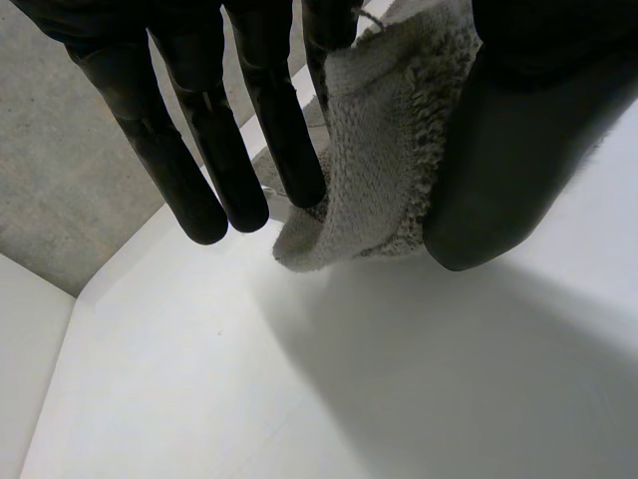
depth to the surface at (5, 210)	55.5 cm
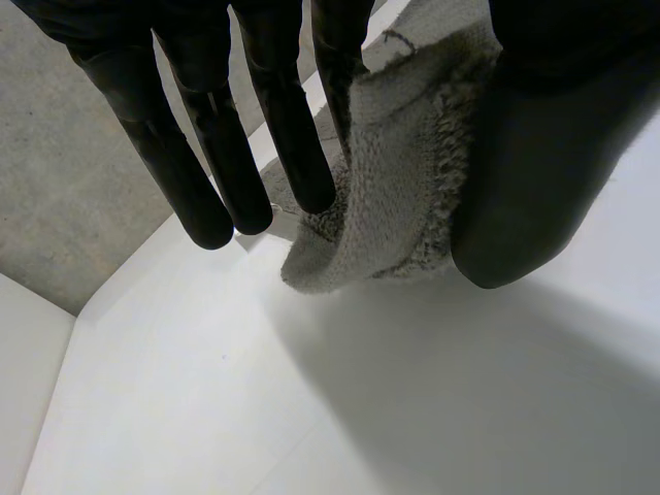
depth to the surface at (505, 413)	12.6 cm
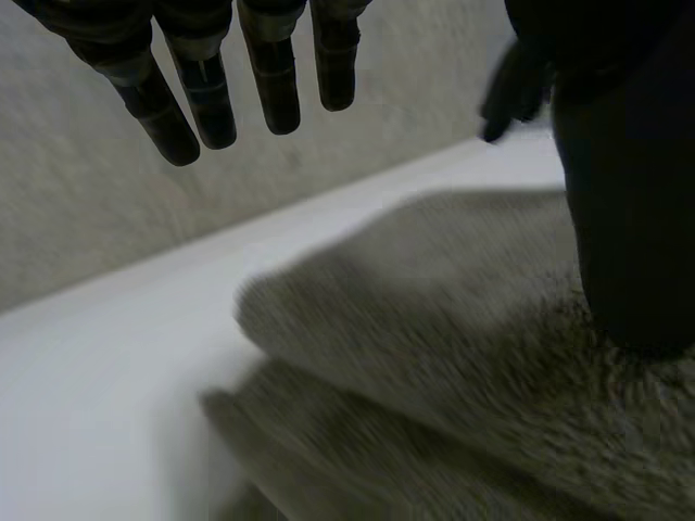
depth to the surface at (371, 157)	78.5 cm
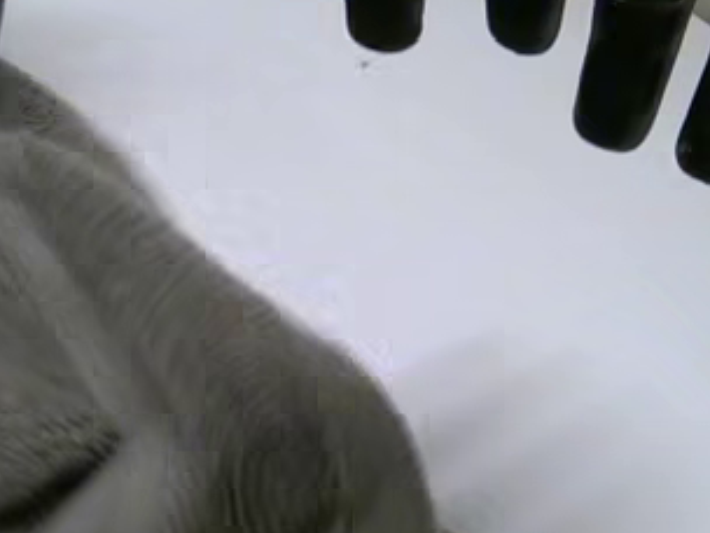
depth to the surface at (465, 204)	43.7 cm
